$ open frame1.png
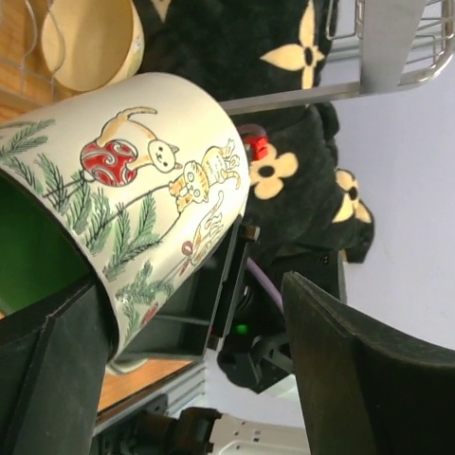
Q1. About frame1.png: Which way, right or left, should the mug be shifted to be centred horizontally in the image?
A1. Right.

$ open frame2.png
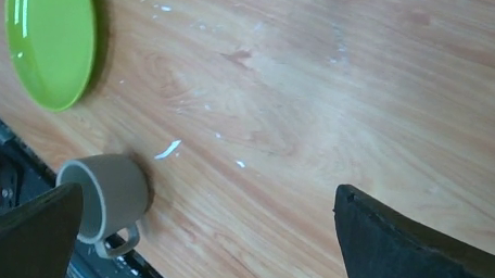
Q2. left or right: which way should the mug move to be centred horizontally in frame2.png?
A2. Right.

